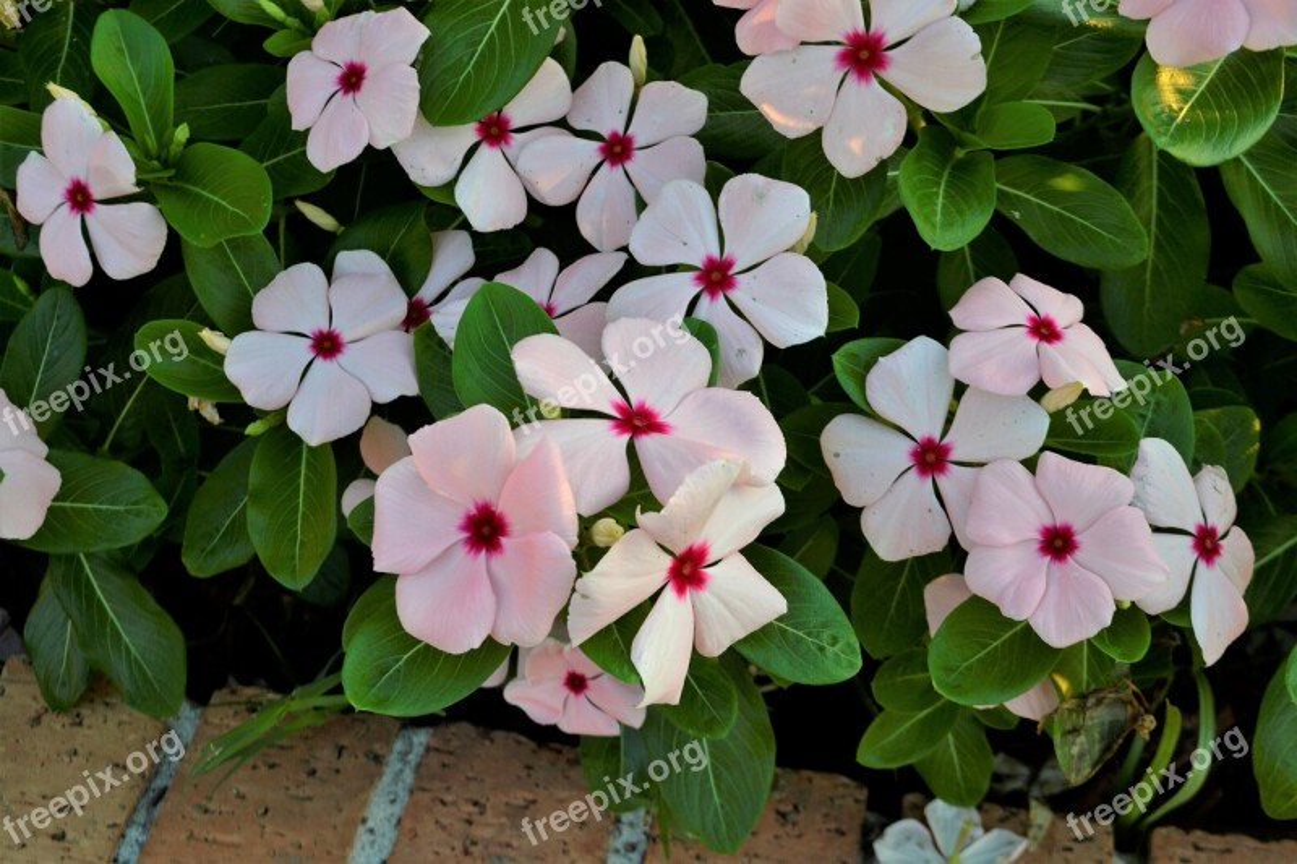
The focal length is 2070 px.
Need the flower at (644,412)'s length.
About 4.6 cm
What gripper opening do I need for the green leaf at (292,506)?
About 1.7 cm
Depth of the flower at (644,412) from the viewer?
About 34.8 cm
